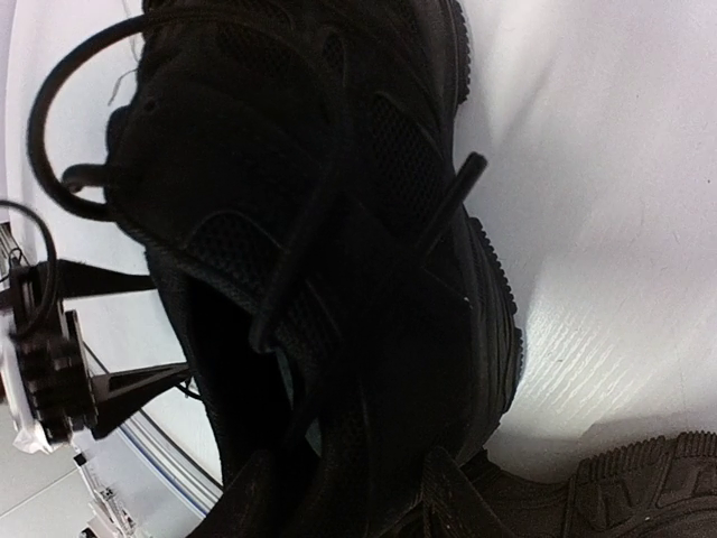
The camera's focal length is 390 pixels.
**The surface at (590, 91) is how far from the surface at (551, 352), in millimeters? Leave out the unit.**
98

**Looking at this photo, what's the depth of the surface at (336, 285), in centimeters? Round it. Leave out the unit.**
7

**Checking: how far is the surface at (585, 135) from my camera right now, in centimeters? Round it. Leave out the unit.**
11

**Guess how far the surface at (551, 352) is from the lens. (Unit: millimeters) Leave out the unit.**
136

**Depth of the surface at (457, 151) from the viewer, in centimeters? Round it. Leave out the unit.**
13

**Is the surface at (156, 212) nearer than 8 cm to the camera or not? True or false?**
true

